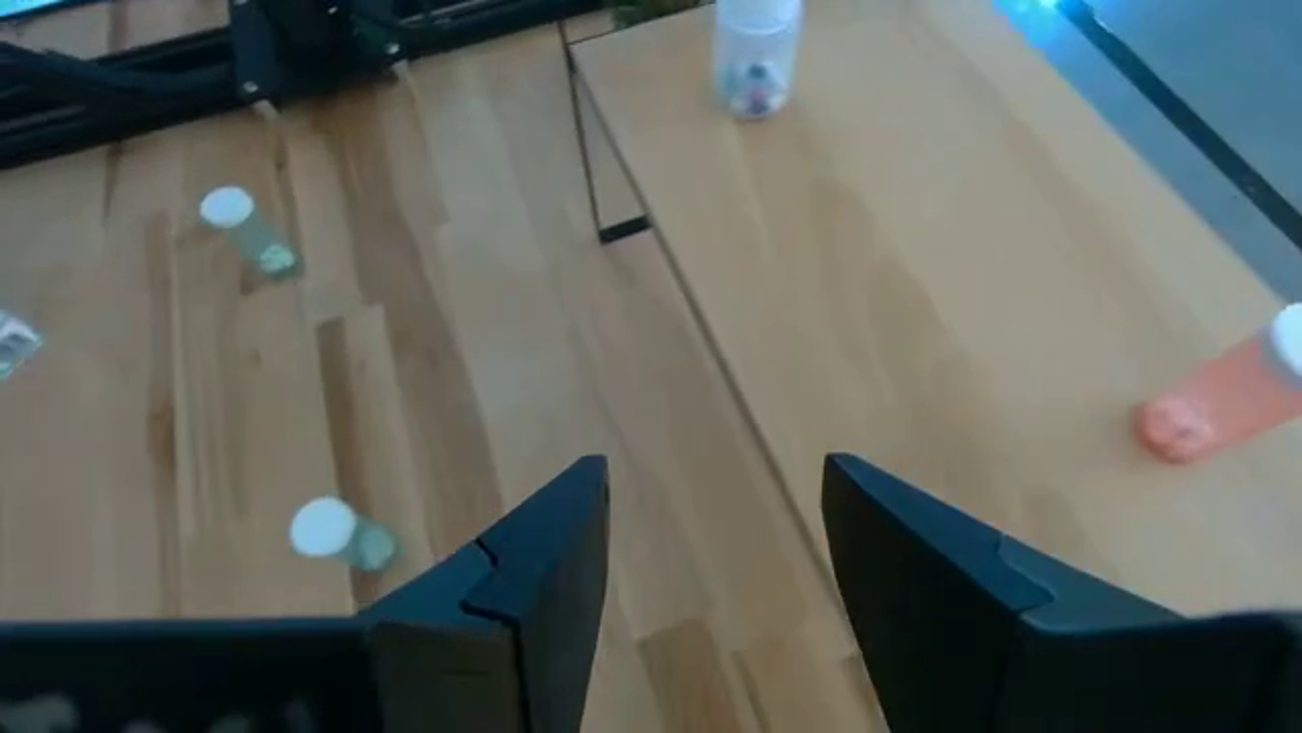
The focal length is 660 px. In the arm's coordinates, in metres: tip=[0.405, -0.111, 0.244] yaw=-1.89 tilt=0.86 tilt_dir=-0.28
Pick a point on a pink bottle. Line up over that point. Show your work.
Pink bottle: pixel (1215, 414)
Going straight down, the gripper lands at: (710, 649)
Error right in the image ≈ 0.148 m
Error up in the image ≈ 0.045 m
Image right, in the arm's axes = (cos(yaw), sin(yaw)) = (cos(-1.89), sin(-1.89)) = (-0.314, -0.949)
Image up, in the arm's axes = (-sin(yaw), cos(yaw)) = (0.949, -0.314)
Move = error right × image right + error up × image up = 0.148 × (-0.314, -0.949) + 0.045 × (0.949, -0.314) = (-0.004, -0.155) m
Target = tip + move = (0.405, -0.111) + (-0.004, -0.155) = (0.401, -0.266) m
Distance to move = √((-0.004)² + (-0.155)²) = 0.155 m
Lined up already (within 0.02 m)? 0.155 ≥ 0.02, so no
